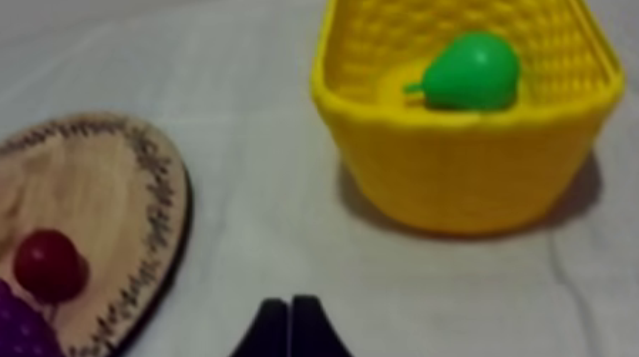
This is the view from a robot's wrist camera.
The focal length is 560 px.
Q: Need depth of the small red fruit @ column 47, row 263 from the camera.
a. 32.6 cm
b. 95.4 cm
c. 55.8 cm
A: a
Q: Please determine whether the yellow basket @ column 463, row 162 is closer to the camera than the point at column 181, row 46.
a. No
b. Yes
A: b
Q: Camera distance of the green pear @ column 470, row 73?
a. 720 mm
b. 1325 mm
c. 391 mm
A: c
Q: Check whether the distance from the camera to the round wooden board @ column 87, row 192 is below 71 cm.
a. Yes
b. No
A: a
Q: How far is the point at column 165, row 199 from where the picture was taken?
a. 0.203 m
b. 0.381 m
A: b
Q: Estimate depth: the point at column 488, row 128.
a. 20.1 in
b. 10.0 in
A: b
